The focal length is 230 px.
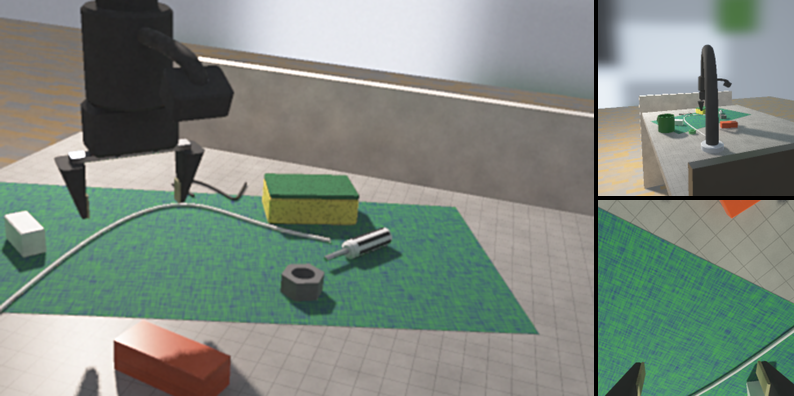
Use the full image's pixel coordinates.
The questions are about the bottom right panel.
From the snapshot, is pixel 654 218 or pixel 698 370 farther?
pixel 698 370

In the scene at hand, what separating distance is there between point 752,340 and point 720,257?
4.19 inches

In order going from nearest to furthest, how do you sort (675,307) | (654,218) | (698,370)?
(654,218), (675,307), (698,370)

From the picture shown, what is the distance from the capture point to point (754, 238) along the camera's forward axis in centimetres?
21.5

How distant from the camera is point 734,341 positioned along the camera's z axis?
0.27m

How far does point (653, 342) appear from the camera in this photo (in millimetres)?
266

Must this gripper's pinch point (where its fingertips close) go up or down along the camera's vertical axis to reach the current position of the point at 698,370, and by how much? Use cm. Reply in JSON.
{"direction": "down", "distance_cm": 3.8}

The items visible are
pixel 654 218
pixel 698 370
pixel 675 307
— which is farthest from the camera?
pixel 698 370

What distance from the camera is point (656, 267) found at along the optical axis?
0.23 meters

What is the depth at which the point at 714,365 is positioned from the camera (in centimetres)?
28.3

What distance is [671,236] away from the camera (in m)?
0.21

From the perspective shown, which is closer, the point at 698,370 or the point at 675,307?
the point at 675,307

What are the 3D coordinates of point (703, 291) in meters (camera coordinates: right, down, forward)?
(0.008, -0.007, 0.237)

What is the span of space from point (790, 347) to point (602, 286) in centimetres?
22.1

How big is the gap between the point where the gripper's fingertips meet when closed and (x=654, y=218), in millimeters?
135

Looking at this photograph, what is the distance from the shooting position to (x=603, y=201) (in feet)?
0.65

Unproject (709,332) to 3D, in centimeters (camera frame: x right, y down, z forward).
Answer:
(1.5, 4.0, 26.1)

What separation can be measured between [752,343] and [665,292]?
118 mm

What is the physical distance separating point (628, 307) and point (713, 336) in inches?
3.97

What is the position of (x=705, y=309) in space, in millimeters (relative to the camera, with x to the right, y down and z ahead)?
(10, 12, 247)

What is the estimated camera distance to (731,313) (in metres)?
0.25

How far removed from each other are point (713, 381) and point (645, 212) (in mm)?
218

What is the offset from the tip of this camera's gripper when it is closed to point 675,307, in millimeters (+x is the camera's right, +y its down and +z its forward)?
(-26, -42, 73)

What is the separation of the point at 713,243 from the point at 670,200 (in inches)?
2.12

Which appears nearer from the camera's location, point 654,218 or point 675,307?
point 654,218

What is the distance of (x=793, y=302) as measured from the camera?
0.805ft
